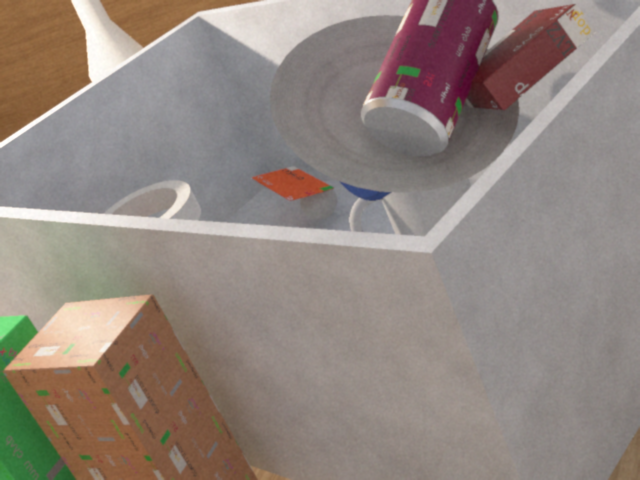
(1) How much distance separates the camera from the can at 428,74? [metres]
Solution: Around 0.663 meters.
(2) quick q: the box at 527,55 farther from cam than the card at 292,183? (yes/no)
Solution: No.
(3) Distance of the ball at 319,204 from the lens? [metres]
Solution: Around 1.002 meters.
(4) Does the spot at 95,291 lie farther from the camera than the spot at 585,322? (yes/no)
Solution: Yes.
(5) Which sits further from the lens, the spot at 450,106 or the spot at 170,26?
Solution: It's the spot at 170,26.
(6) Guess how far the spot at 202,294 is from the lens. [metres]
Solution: Roughly 0.609 meters from the viewpoint.
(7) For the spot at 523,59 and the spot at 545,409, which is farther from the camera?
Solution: My answer is the spot at 523,59.
